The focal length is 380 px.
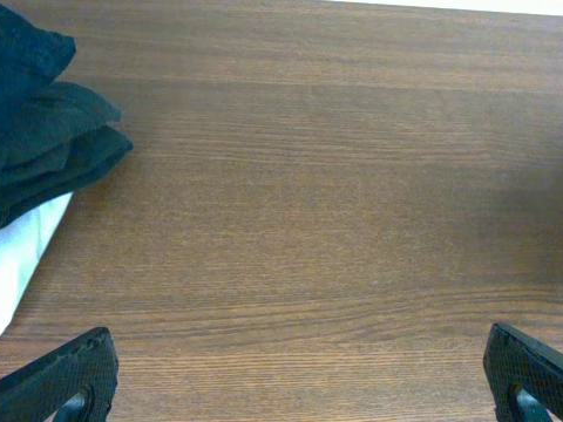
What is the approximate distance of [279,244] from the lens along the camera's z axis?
341mm

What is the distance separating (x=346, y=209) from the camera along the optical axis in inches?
14.14

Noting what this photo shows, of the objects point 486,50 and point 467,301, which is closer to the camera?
point 467,301

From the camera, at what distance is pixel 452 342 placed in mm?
308

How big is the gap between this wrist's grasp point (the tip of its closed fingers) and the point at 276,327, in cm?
22.2

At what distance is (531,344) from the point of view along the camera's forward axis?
3.00 inches

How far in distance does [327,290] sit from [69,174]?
0.750ft

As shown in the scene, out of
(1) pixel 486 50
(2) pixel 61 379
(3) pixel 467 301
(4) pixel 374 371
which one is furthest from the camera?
(1) pixel 486 50

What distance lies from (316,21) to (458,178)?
262mm

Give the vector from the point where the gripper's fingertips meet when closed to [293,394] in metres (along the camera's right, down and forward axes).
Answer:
(0.005, 0.105, 0.192)

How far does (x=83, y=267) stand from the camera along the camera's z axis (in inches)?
12.75

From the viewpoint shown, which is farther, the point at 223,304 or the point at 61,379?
the point at 223,304

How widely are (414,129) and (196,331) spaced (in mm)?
299

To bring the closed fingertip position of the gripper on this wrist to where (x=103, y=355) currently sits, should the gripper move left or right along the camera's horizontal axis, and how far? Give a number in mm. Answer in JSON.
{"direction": "left", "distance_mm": 47}

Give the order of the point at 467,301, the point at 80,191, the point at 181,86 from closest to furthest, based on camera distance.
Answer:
1. the point at 467,301
2. the point at 80,191
3. the point at 181,86

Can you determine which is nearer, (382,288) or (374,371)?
(374,371)

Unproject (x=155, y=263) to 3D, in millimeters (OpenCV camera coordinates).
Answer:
(-106, 44, 329)

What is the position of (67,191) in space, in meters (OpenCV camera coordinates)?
(-0.172, -0.016, 0.316)

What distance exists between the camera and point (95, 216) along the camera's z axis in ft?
1.13

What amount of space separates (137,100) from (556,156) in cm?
45.7

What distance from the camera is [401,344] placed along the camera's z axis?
0.31m

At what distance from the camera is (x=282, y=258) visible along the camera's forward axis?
1.098 ft

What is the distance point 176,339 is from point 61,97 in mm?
208

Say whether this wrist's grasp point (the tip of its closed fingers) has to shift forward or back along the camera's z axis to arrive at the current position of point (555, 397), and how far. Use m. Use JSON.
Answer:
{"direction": "back", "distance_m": 0.028}

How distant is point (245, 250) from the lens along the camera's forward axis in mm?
337

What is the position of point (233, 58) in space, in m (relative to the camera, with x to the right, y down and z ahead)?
(-0.054, -0.175, 0.439)

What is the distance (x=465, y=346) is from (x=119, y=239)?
307mm
